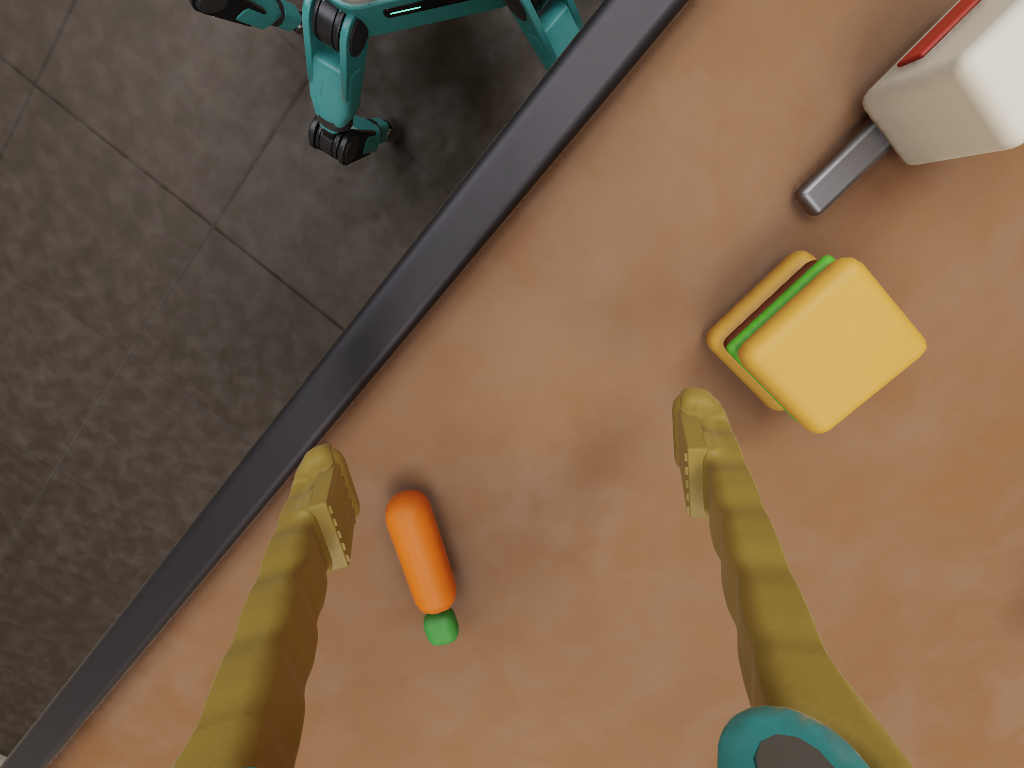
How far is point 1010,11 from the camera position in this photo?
0.133 meters

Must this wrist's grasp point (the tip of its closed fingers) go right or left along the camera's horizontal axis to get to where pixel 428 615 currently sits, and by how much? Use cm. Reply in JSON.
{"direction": "left", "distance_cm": 4.5}

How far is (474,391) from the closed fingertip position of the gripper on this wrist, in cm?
5.8

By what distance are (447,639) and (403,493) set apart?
0.087 metres

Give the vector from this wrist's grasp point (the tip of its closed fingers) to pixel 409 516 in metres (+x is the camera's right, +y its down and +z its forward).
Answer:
(-0.051, 0.040, 0.048)

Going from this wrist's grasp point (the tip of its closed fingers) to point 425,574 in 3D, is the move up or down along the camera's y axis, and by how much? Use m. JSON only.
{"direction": "down", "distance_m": 0.073}

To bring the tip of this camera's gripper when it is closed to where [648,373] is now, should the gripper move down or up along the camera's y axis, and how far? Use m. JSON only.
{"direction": "up", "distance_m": 0.032}

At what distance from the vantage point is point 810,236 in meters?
0.201

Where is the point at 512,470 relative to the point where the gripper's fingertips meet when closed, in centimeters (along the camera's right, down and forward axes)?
(0.1, 2.0, 6.5)

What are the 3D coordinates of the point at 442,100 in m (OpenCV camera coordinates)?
(-0.140, -0.572, 0.894)

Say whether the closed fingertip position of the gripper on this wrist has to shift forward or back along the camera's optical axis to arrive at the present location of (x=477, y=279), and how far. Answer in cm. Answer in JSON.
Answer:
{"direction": "forward", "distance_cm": 3.2}

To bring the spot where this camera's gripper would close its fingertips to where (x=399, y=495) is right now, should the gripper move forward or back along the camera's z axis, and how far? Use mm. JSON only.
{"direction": "forward", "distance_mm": 55}

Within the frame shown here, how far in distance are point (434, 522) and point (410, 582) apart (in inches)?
1.38

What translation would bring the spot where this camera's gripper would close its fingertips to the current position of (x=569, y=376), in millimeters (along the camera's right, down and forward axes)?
(30, -31, 48)

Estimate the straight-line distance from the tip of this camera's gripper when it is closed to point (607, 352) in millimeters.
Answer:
78

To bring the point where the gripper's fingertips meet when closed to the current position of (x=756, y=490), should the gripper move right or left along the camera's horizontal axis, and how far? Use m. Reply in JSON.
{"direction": "right", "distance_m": 0.062}

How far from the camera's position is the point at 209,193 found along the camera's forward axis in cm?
94.8

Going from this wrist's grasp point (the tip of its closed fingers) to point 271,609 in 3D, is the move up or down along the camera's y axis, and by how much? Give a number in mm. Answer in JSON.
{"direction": "down", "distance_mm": 24}

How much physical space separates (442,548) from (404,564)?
0.069ft

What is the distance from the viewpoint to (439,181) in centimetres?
94.2
